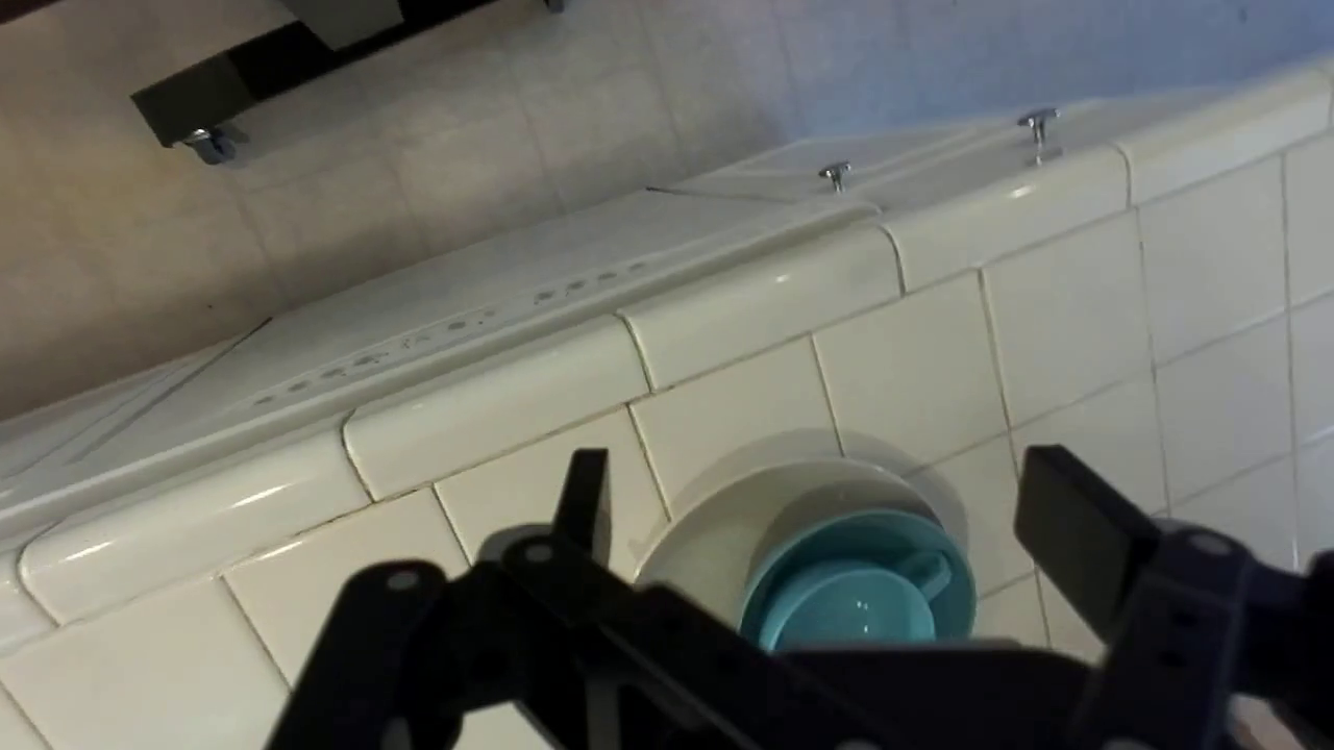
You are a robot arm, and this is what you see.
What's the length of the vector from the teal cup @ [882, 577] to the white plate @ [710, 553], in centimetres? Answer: 9.7
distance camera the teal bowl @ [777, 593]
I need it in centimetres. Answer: 41.6
